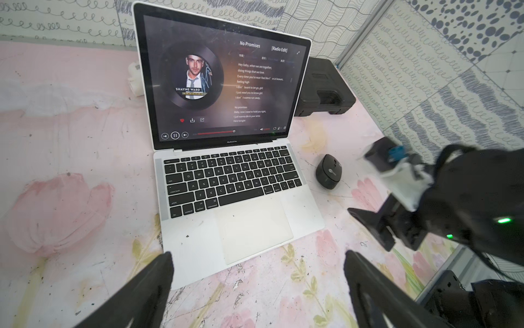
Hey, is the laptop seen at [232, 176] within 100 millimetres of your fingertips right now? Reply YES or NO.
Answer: NO.
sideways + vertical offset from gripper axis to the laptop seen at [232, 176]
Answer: Left 52 millimetres / down 106 millimetres.
